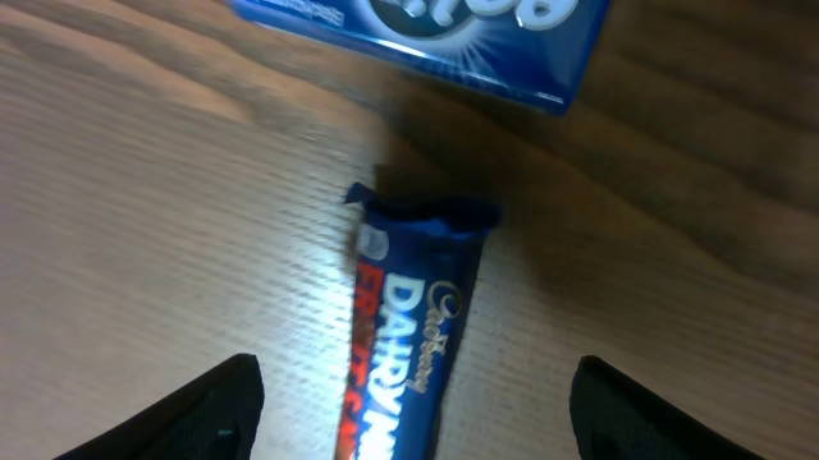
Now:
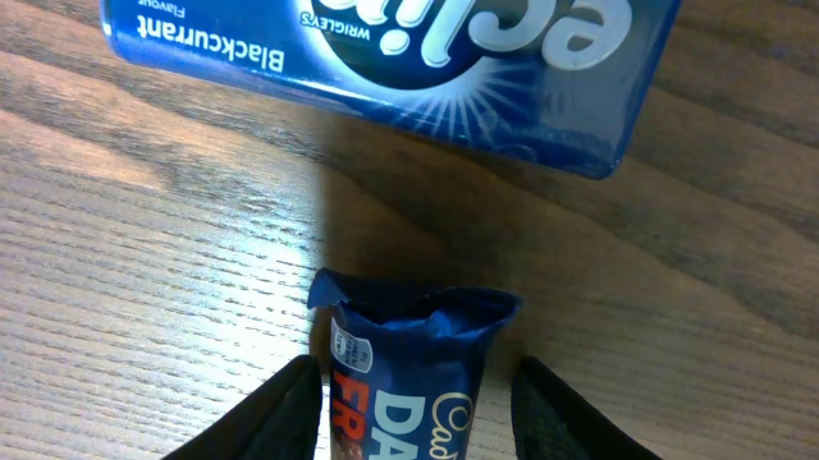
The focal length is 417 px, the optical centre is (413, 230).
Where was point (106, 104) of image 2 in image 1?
[216, 57]
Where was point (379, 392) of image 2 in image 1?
[389, 275]
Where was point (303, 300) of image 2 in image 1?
[341, 216]
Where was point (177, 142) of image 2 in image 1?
[261, 86]
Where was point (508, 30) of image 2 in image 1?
[492, 1]
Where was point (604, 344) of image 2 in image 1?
[577, 270]
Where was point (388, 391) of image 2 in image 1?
[396, 274]
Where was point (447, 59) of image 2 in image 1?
[450, 20]
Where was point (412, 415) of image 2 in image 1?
[413, 295]
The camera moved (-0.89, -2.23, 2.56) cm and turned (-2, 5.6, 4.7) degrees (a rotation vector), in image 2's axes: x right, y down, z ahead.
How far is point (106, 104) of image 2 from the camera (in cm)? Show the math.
Match in image 1: (216, 57)
Lens distortion: small
Without the rotation = (216, 57) rotated by (2, -5.6, -4.7) degrees = (145, 49)
Parallax in y = 49 - 104 = -55 px
Pixels from centre = 49 - 230 = -181 px
Depth = (focal length * move down - pixels from centre * move ahead) / parallax = (417 * (-2.23) - (-181) * 2.56) / (-55) = (-929.91 - (-463.36)) / (-55) = -466.55 / (-55) = 8.5 cm
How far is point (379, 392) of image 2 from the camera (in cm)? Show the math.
Match in image 1: (389, 275)
Lens distortion: small
Without the rotation = (389, 275) rotated by (2, -5.6, -4.7) degrees = (351, 264)
Parallax in y = 264 - 392 = -128 px
Pixels from centre = 264 - 230 = 34 px
Depth = (focal length * move down - pixels from centre * move ahead) / parallax = (417 * (-2.23) - 34 * 2.56) / (-128) = (-929.91 - 87.04) / (-128) = -1016.95 / (-128) = 7.9 cm
